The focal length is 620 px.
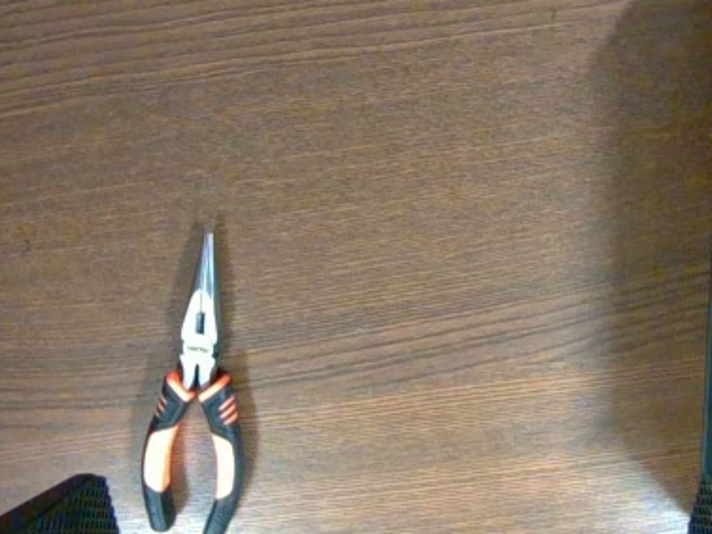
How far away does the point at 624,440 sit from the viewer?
31.9cm

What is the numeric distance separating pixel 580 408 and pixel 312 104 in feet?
0.698

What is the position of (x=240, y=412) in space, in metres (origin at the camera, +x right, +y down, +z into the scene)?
(-0.062, 0.080, 0.340)

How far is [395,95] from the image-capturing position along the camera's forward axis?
12.22 inches

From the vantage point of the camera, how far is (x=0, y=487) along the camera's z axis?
1.184ft

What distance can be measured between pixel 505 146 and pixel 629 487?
0.198 meters

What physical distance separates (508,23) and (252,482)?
0.278m

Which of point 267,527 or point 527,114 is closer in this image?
point 527,114

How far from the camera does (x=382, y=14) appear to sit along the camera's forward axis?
30.6 cm

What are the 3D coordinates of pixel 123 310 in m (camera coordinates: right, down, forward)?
(-0.124, 0.024, 0.340)

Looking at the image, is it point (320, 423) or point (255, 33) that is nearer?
point (255, 33)

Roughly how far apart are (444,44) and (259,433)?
0.743ft

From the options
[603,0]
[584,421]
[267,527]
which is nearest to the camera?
[603,0]

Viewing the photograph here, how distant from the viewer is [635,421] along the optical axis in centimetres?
31.7

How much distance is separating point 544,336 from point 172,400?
0.647ft

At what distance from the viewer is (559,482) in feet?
1.068

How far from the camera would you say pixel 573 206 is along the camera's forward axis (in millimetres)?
307

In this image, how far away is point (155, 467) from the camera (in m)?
0.331

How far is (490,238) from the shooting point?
313 millimetres

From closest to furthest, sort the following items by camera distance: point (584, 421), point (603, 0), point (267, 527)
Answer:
point (603, 0) < point (584, 421) < point (267, 527)

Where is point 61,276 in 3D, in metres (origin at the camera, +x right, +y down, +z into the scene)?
(-0.157, 0.005, 0.341)

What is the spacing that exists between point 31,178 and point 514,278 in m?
0.258

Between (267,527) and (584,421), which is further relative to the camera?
(267,527)
